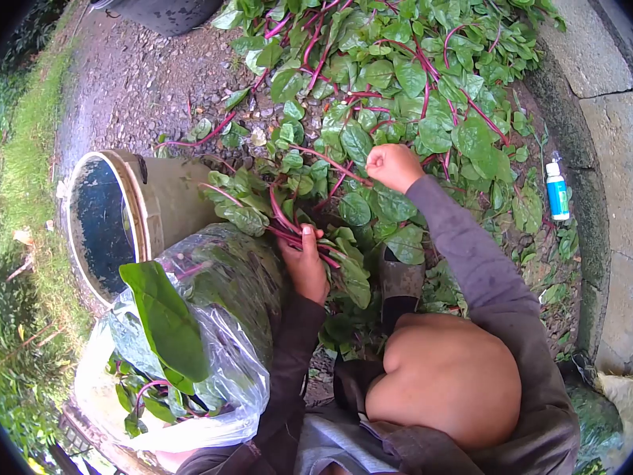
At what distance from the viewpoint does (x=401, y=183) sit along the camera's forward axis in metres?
0.357

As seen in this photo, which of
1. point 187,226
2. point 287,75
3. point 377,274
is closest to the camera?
point 287,75

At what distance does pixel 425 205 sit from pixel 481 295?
0.518ft

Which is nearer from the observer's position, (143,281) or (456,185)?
(143,281)

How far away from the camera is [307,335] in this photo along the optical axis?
1.203ft

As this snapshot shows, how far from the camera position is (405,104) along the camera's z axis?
0.398 metres

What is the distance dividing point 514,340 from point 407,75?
449 millimetres

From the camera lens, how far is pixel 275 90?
0.403 metres

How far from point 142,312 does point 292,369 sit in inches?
9.74

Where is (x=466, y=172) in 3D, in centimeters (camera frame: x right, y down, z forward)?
(32.7, -14.3, 44.5)

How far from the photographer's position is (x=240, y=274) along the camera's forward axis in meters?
0.257

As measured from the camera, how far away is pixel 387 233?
51.1 cm

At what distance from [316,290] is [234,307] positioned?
0.546 ft

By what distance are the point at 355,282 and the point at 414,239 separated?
0.173 metres

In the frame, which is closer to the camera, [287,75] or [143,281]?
[143,281]

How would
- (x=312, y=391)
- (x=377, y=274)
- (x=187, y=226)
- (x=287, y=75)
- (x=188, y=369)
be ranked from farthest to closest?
(x=312, y=391)
(x=377, y=274)
(x=187, y=226)
(x=287, y=75)
(x=188, y=369)

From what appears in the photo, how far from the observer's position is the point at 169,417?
22.1cm

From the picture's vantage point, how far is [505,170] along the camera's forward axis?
1.421 ft

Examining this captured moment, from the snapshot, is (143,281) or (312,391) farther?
(312,391)

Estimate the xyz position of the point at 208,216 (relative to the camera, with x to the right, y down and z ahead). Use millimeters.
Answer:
(-241, -47, 503)

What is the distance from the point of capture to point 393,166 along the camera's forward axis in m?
0.360

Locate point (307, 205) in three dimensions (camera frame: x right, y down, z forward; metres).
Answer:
(-0.021, -0.073, 0.554)

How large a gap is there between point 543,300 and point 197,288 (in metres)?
0.884
